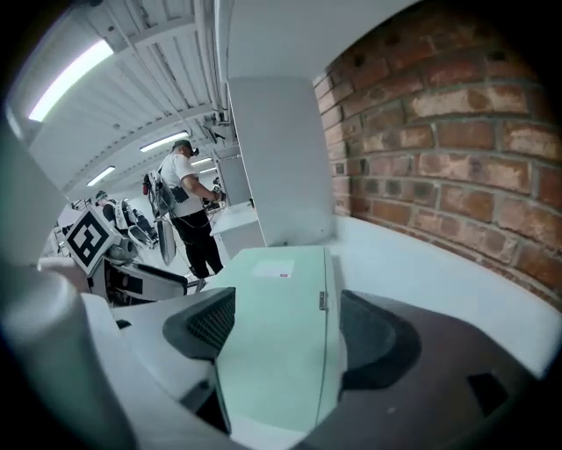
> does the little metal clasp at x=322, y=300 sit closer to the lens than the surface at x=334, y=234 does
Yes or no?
Yes.
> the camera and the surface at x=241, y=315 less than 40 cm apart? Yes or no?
Yes.
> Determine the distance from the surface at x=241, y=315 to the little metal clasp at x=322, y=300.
123 mm.
